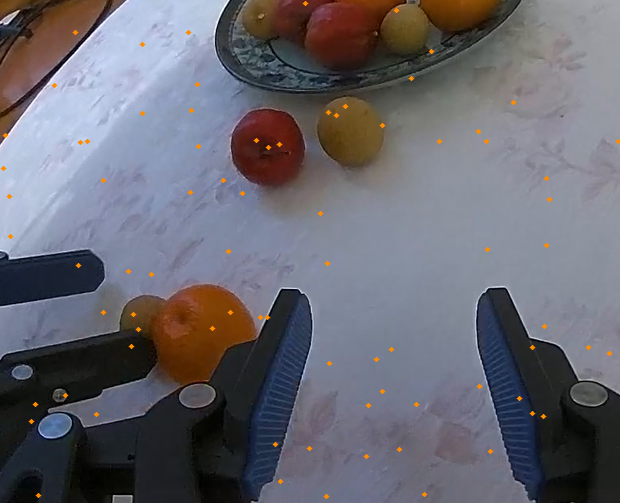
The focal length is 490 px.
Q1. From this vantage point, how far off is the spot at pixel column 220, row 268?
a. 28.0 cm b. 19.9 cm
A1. b.

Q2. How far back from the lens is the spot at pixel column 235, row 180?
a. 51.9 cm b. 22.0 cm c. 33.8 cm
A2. b.

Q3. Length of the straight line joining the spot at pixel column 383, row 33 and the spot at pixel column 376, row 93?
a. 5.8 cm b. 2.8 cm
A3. b.

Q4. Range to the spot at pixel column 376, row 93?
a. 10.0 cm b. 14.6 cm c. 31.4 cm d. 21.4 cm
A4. d.

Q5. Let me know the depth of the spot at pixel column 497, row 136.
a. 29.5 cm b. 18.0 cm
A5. b.

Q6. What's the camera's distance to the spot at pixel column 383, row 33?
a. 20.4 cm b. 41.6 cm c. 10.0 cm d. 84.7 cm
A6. a.

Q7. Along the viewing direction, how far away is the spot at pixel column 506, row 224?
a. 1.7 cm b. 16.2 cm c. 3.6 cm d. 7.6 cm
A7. b.

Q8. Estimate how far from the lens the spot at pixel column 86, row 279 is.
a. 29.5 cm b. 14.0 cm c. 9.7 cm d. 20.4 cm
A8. d.

